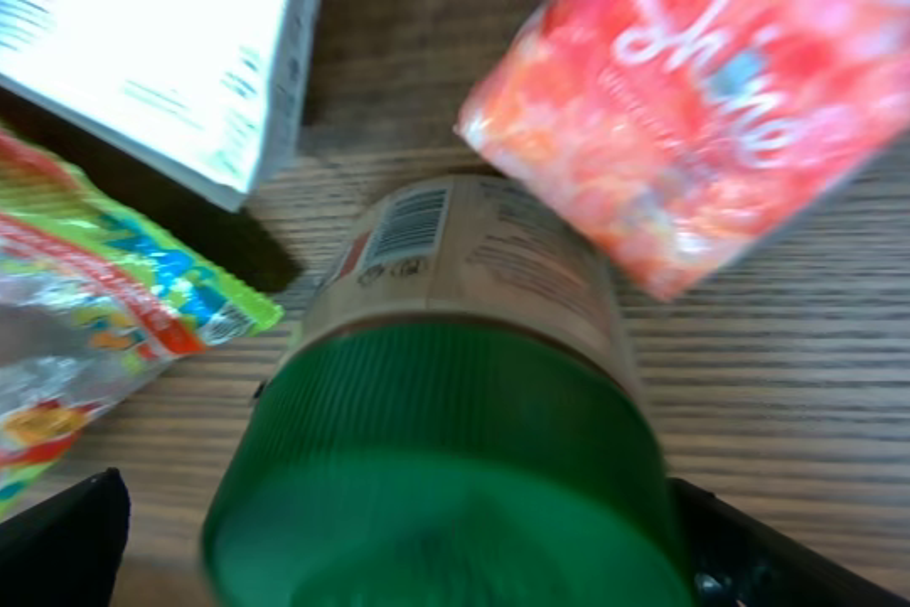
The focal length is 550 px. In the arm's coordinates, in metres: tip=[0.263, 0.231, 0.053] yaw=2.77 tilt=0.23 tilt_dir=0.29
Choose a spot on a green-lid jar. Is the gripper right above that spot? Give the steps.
Green-lid jar: at (479, 270)
Going straight down, the gripper lands at: (432, 305)
Error right in the picture ≈ 0.011 m
Error up in the picture ≈ 0.040 m
Picture right, in the arm's axes = (cos(yaw), sin(yaw)) = (cos(2.77), sin(2.77)) = (-0.932, 0.363)
Picture up, in the arm's axes = (-sin(yaw), cos(yaw)) = (-0.363, -0.932)
Move = error right × picture right + error up × picture up = 0.011 × (-0.932, 0.363) + 0.040 × (-0.363, -0.932) = (-0.025, -0.033) m
Target = tip + move = (0.263, 0.231) + (-0.025, -0.033) = (0.238, 0.198) m
Distance to move = √((-0.025)² + (-0.033)²) = 0.041 m
Lined up (within 0.02 m)? 0.041 ≥ 0.02, so no
